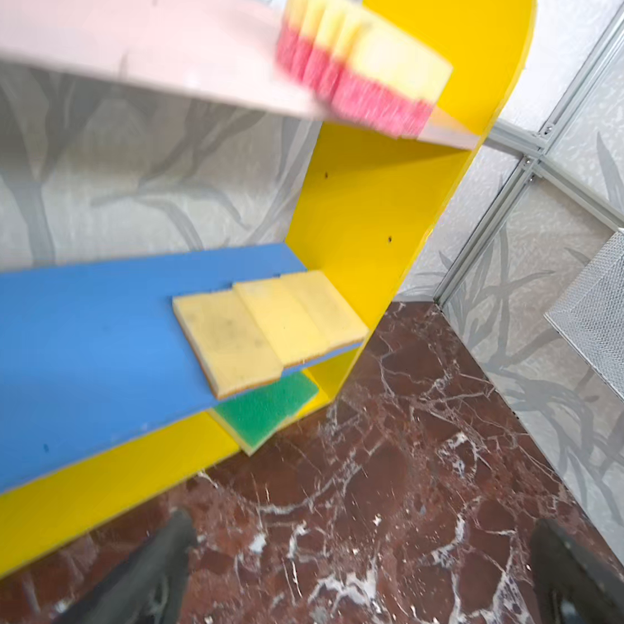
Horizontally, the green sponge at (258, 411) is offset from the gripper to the left.
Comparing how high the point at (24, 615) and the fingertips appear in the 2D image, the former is lower.
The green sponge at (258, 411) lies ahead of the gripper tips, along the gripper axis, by 33.8 cm.
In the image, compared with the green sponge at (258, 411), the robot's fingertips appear lower.
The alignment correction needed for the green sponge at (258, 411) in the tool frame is 12.8 cm to the left and 23.1 cm down.
